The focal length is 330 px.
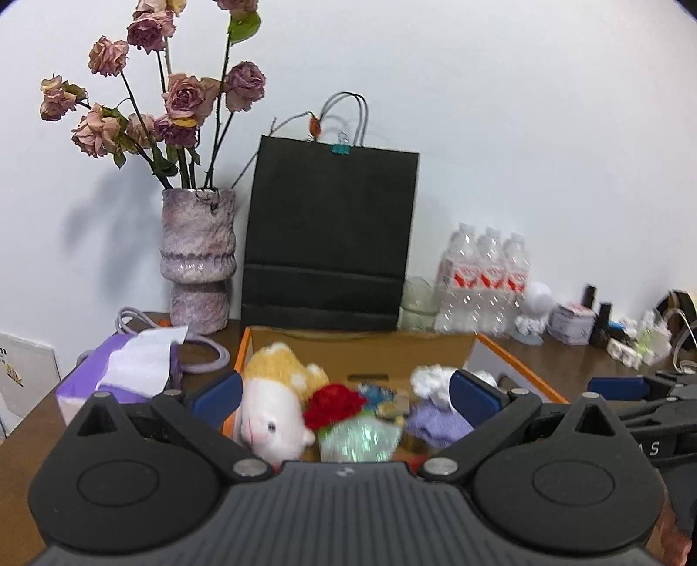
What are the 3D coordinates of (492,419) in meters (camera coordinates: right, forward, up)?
(0.040, 0.077, -0.035)

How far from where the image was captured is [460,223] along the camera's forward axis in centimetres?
58.6

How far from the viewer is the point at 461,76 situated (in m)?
0.528

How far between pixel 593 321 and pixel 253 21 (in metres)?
0.897

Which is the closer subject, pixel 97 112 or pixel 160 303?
pixel 97 112

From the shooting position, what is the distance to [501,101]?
54.8 centimetres

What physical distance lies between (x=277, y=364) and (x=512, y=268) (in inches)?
20.57

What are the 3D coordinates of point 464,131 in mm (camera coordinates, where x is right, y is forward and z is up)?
(235, 563, 323)

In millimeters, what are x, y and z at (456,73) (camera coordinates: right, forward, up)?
(223, 525, 446)

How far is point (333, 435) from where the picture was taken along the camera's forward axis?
257 mm

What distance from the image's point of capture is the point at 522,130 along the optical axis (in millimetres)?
569

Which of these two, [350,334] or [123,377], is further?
[350,334]

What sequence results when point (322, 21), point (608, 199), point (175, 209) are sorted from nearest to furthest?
point (175, 209), point (322, 21), point (608, 199)

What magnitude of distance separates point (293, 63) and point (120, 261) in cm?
52.6

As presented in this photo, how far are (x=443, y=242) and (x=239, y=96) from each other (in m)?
0.457

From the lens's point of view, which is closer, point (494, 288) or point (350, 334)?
point (350, 334)

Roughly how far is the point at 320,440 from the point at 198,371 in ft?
0.735

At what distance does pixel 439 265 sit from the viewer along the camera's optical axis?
637 mm

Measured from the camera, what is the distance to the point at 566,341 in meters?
0.641

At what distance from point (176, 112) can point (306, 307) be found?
34.6cm

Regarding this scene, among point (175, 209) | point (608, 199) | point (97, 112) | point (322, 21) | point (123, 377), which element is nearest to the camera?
point (123, 377)

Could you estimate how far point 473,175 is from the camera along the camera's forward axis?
1.936ft

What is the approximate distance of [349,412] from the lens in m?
0.272
